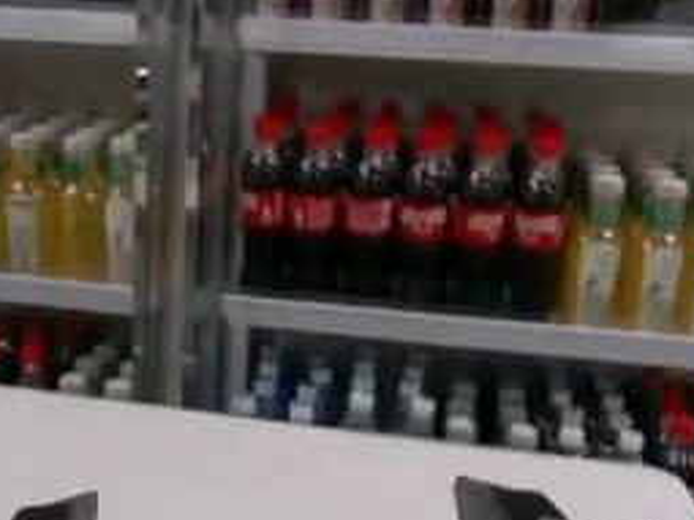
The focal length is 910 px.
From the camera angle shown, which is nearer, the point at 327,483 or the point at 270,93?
the point at 327,483

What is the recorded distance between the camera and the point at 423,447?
0.656 metres

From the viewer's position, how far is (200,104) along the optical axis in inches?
42.63

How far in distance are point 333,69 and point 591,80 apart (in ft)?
1.275

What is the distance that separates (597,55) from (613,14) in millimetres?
72

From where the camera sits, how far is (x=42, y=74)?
147.4 centimetres

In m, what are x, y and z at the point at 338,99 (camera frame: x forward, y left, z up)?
(1.418, 0.016, 0.246)

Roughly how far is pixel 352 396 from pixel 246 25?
498 mm

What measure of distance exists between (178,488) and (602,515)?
27.1cm

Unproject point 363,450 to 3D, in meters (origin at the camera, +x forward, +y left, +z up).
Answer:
(0.643, -0.011, -0.136)

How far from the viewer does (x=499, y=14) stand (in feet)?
3.748

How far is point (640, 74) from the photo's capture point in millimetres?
1409

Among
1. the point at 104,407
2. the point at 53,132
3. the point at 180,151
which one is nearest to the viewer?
the point at 104,407

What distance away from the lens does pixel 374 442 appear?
2.162 feet

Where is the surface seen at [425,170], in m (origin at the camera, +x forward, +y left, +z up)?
(1.162, -0.096, 0.112)

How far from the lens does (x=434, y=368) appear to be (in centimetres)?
137.8

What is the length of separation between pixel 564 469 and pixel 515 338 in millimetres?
520

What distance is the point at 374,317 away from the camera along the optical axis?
117.1 centimetres

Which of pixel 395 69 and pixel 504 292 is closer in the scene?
pixel 504 292

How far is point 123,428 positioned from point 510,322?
2.097 feet

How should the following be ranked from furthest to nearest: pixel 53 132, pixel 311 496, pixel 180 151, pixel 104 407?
1. pixel 53 132
2. pixel 180 151
3. pixel 104 407
4. pixel 311 496

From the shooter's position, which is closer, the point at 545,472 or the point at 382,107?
the point at 545,472

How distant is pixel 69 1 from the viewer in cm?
119.8
